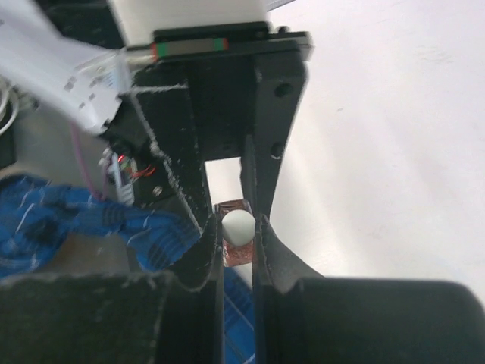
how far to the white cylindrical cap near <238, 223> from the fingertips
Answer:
~2.1 centimeters
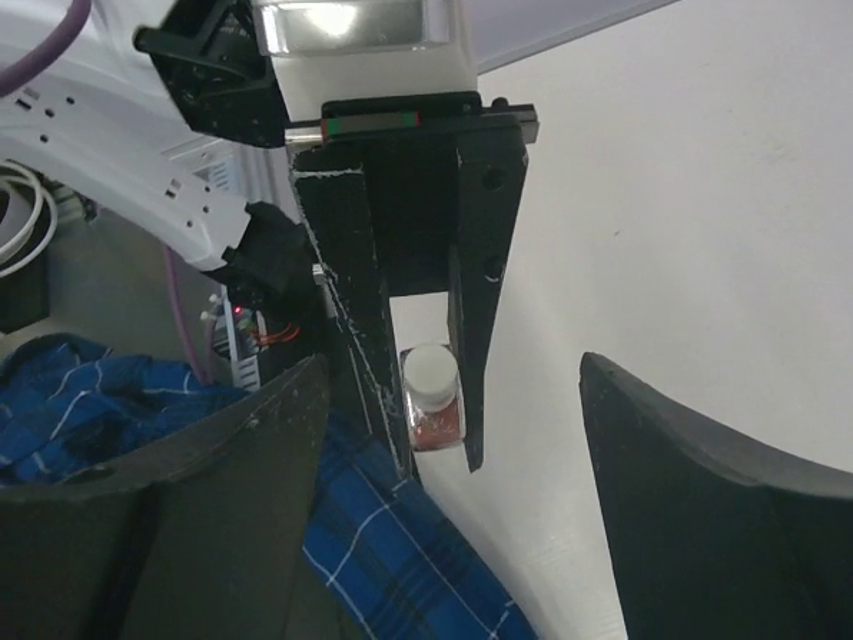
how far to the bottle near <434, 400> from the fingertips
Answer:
~2.5 centimeters
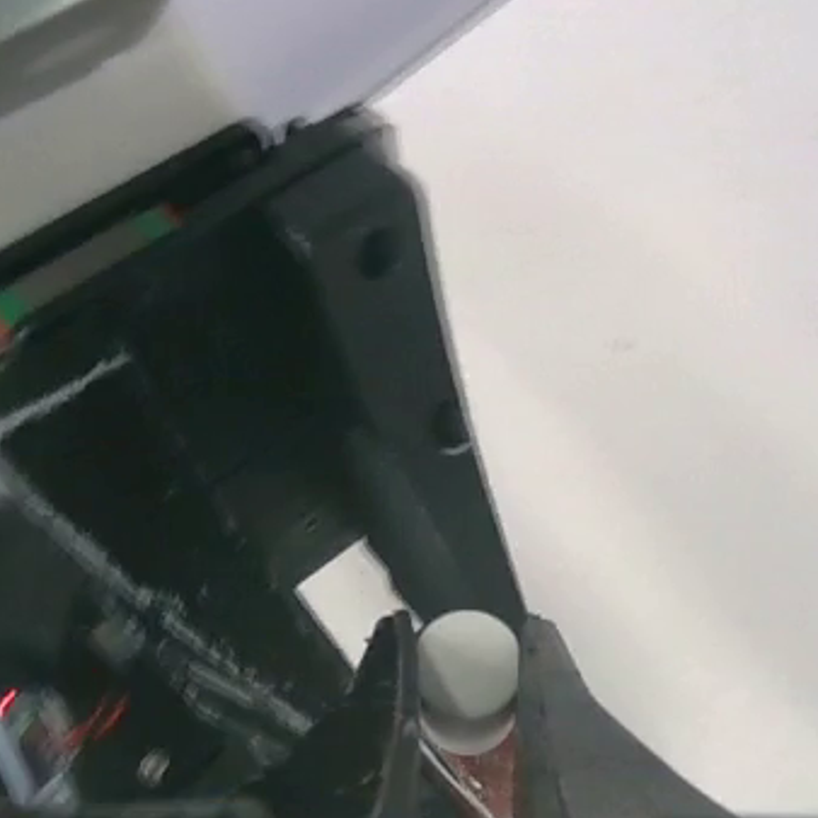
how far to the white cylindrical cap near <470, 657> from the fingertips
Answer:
~1.7 centimeters
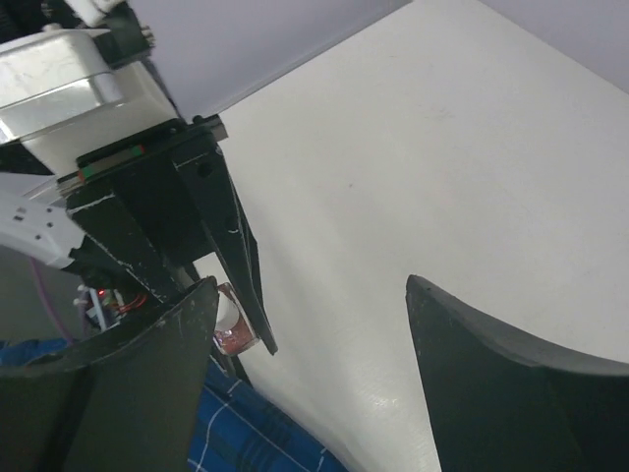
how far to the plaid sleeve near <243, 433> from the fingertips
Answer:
~34.4 centimeters
